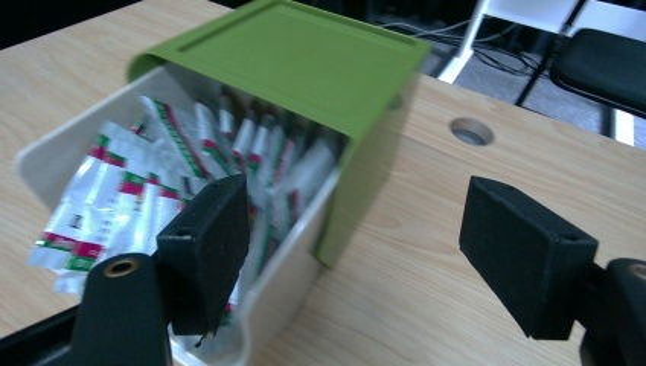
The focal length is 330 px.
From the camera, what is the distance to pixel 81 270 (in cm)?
15.7

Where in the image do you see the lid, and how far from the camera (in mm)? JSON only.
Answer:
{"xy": [305, 58], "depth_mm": 202}

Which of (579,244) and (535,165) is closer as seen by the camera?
(579,244)

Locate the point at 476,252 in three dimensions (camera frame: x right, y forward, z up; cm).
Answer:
(4.4, 9.4, -2.0)

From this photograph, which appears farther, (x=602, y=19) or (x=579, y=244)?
(x=602, y=19)

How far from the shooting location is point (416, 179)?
12.52 inches

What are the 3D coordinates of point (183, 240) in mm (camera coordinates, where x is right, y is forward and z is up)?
(-28, 66, -12)

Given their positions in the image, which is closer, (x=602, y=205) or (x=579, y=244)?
(x=579, y=244)

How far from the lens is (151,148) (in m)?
0.199

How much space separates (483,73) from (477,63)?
0.101m

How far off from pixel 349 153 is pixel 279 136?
5.9cm

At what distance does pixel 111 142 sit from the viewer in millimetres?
181

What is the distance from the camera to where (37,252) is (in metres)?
0.155

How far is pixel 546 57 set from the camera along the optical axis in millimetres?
911

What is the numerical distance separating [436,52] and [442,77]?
0.888 ft

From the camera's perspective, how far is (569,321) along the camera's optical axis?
0.071 meters

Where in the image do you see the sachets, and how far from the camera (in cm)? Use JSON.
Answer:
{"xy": [115, 199], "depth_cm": 17.3}

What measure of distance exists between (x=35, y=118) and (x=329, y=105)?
346 millimetres

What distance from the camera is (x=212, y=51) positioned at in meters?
0.201
